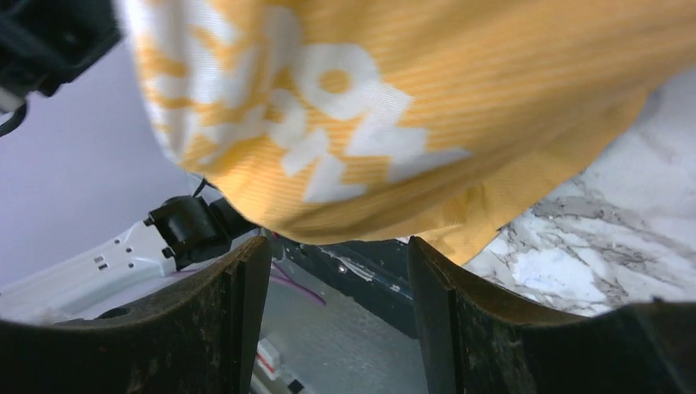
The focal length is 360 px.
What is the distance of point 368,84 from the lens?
0.091 metres

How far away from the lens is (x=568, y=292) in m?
0.241

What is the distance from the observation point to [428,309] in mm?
106

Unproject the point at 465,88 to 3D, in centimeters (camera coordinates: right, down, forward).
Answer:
(2.7, -2.6, 8.2)

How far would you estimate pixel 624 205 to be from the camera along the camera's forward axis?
196 mm

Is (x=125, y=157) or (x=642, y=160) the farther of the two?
(x=125, y=157)

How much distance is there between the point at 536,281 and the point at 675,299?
0.076 meters

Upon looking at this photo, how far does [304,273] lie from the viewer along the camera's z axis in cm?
52.9

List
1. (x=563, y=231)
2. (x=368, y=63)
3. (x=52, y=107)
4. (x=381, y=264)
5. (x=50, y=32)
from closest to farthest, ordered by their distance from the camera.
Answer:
1. (x=368, y=63)
2. (x=50, y=32)
3. (x=563, y=231)
4. (x=381, y=264)
5. (x=52, y=107)

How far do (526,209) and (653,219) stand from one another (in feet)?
0.219

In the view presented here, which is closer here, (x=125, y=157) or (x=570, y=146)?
(x=570, y=146)

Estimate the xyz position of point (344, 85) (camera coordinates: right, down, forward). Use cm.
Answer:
(-0.2, -3.0, 9.4)

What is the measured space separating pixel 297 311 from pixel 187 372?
56.6 centimetres

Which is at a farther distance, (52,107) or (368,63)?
(52,107)

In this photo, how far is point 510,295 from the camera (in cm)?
8.3

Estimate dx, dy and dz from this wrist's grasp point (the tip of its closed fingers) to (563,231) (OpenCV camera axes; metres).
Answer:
(0.142, 0.002, 0.078)

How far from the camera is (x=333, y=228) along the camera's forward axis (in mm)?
138

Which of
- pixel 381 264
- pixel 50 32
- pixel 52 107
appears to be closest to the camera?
pixel 50 32

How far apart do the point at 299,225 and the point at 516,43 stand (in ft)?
0.299

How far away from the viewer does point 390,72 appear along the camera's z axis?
0.087 m

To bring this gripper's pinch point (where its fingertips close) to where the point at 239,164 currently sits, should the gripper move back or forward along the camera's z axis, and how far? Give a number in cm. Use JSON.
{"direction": "back", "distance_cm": 2.0}

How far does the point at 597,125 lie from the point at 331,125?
15.2 cm

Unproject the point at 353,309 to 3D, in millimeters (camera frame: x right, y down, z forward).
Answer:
(4, 145, 467)

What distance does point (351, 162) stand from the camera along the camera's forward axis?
4.13 inches

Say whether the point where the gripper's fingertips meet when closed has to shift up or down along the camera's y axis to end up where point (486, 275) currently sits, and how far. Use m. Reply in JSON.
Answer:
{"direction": "down", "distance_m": 0.043}

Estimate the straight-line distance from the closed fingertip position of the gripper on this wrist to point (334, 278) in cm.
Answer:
32.9

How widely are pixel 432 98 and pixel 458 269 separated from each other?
4.9 cm
